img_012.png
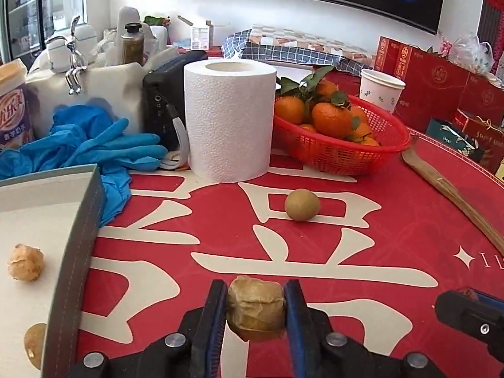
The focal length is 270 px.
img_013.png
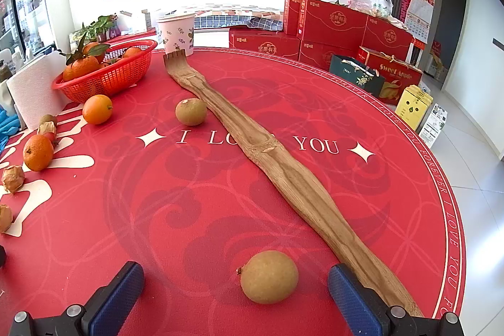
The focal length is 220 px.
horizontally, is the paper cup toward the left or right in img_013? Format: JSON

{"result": "left"}

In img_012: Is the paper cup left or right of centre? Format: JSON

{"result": "right"}

